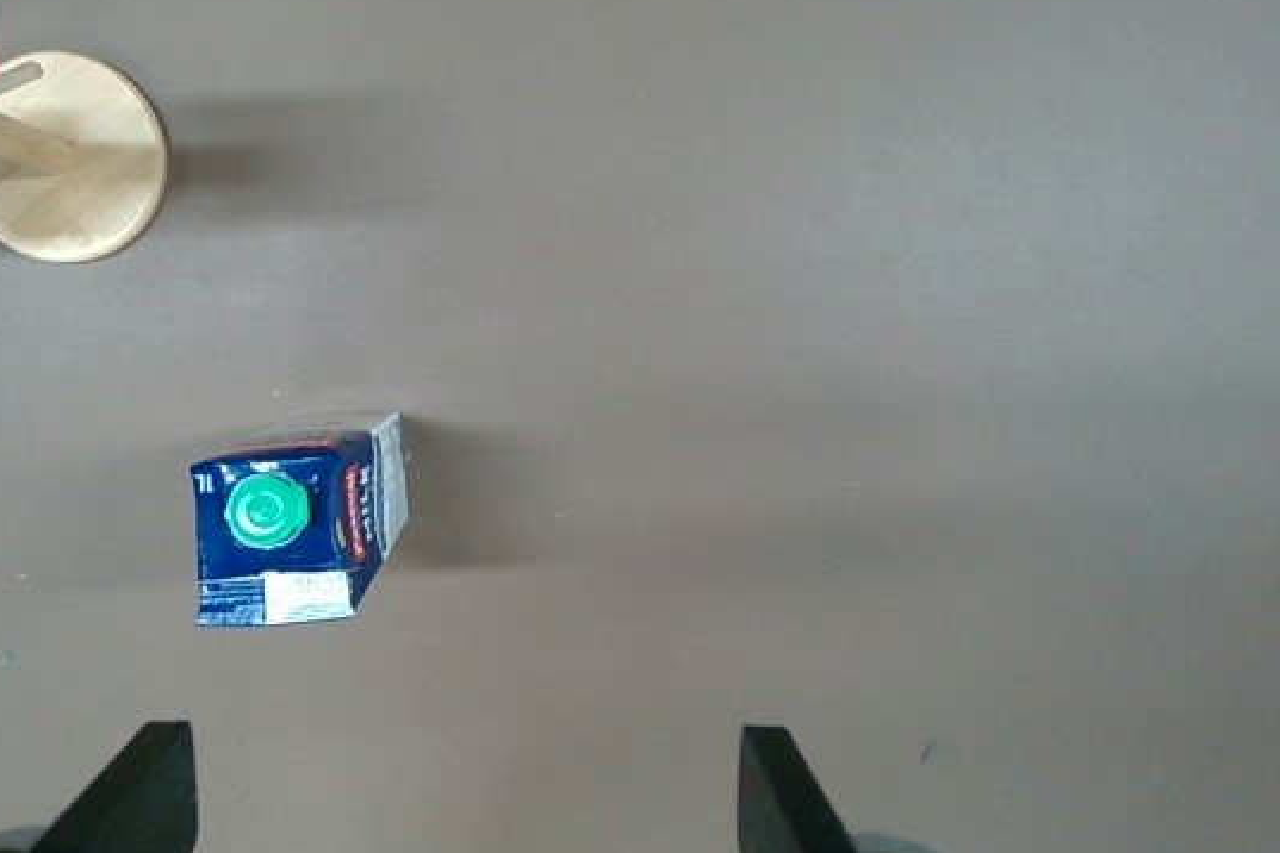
**Width across the green cap, please. In cm, please. Use a full sentence.**
The real-world width of the green cap is close to 4 centimetres.

